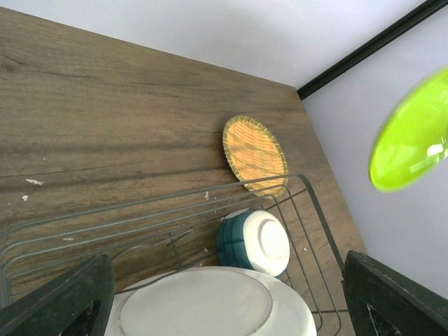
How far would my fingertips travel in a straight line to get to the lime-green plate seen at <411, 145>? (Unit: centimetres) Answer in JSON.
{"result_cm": 29.9}

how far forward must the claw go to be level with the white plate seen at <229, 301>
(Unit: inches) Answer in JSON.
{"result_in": 3.8}

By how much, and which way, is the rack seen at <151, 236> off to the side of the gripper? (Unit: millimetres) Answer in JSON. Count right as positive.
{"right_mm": -97}

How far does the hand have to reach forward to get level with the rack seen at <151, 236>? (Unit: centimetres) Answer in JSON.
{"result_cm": 21.1}

